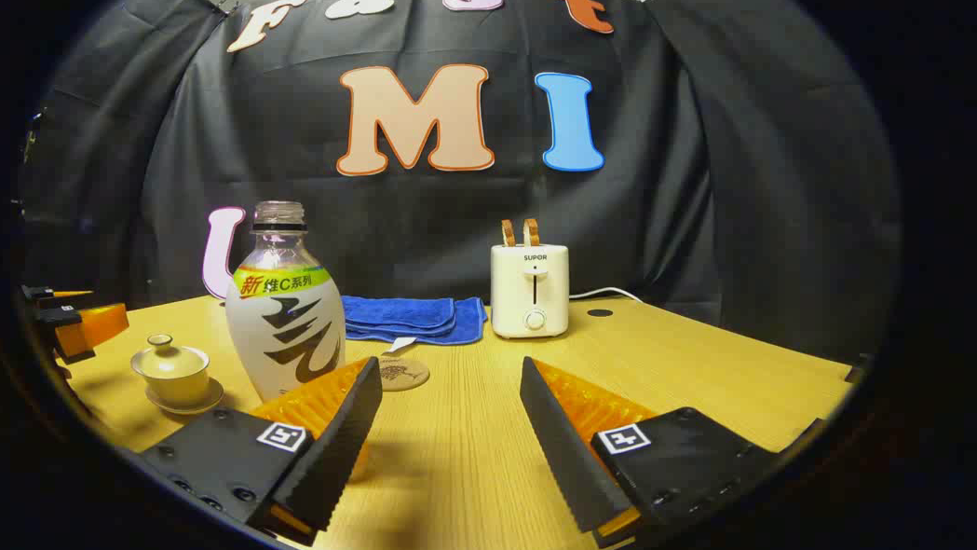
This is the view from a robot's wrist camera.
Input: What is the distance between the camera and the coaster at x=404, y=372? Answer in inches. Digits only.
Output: 12.5
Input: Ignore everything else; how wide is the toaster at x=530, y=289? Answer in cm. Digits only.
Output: 11.6
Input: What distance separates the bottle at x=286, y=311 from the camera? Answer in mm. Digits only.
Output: 120
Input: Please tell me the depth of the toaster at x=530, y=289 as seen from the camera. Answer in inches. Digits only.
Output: 16.3
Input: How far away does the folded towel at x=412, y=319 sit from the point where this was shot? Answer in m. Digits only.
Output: 0.485
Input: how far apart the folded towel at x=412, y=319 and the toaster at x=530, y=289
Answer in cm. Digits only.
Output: 21.0
